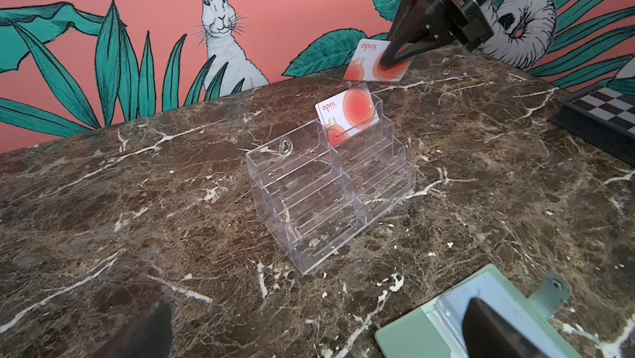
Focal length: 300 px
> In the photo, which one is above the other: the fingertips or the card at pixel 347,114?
the card at pixel 347,114
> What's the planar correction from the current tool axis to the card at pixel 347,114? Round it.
5 cm to the right / 5 cm down
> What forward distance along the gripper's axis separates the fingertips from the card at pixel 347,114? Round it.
approximately 30 cm
